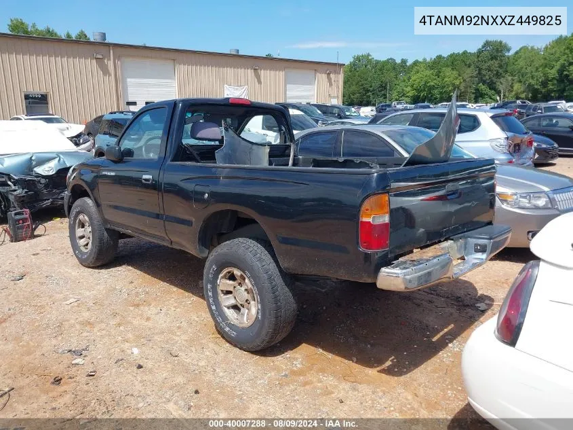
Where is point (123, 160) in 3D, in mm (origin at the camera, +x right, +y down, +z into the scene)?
(-1676, -556, 4758)

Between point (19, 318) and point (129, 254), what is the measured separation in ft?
6.30

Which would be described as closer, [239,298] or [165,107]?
[239,298]

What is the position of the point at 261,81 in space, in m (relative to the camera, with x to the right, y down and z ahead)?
(-1.70, -9.05, 31.45)

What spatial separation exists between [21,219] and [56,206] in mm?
1228

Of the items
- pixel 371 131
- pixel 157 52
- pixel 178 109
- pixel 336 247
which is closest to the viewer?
pixel 336 247

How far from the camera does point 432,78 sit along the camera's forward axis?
79875 mm

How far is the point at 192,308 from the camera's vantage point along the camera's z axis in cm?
443

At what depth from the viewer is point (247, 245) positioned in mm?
3465

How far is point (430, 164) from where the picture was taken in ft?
10.7

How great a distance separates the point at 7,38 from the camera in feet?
70.1

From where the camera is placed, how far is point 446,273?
3.01 meters

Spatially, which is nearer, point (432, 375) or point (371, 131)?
point (432, 375)

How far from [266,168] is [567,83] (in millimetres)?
72631

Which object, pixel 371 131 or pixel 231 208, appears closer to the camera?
pixel 231 208

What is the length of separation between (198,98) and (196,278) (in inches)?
78.2

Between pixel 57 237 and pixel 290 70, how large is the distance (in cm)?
2828

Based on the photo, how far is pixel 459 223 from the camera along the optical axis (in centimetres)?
340

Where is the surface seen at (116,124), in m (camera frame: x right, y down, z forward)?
(-4.66, -2.47, 12.70)

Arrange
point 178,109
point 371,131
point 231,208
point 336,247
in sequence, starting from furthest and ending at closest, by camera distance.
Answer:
point 371,131 > point 178,109 > point 231,208 > point 336,247

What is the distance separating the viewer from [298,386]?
3160mm

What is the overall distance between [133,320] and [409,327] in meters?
2.44

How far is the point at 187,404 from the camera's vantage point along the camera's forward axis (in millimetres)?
2984
